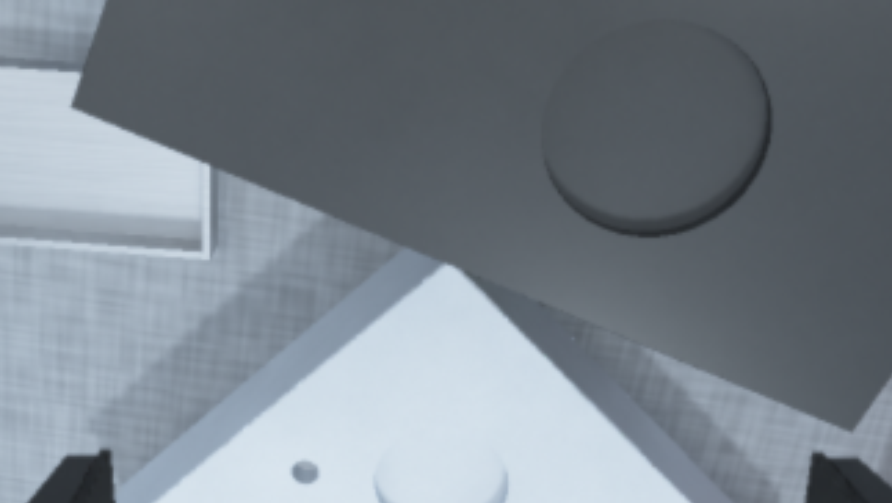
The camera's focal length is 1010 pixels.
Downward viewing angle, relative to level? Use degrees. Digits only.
66
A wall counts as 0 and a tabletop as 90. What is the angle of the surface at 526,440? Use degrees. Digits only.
90
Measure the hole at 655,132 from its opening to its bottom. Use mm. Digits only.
3
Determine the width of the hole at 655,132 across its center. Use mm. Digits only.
43
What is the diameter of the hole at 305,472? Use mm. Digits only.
8
